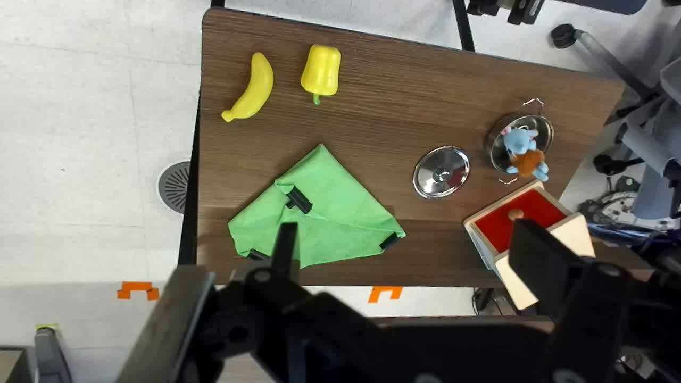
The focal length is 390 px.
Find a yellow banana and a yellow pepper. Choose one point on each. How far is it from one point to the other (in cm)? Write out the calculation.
Yellow banana: pixel (255, 88), depth ≈ 48.9 cm
Yellow pepper: pixel (322, 70), depth ≈ 48.8 cm
Gap across the image ≈ 8.6 cm
Depth gap = 48.9 - 48.8 = 0.1 cm
Total distance = sqrt(gap across the image^2 + depth gap^2) = sqrt(8.6^2 + 0.1^2) = 8.6 cm
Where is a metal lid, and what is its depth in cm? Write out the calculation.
Location: (441, 171)
Opposite edges: (412, 181), (469, 162)
Size in the image = sqrt((469 - 412)^2 + (181 - 162)^2) = 60 px
Physical size ≈ 9.5 cm
Distance = focal length * physical size / size in the image = 390 * 9.5 / 60 = 61.8 cm
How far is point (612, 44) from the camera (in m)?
1.348
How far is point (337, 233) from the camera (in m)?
0.658
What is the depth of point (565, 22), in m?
1.279
